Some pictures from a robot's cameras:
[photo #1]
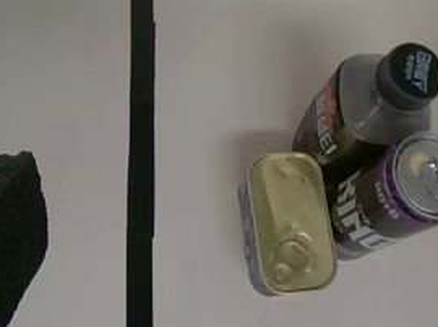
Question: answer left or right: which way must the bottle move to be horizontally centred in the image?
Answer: left

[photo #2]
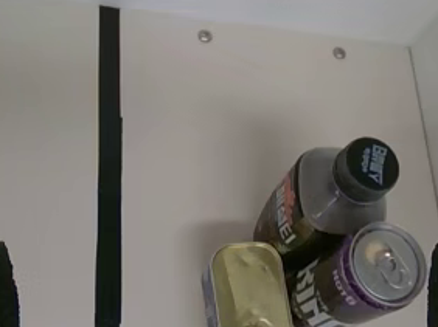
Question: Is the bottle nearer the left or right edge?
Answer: right

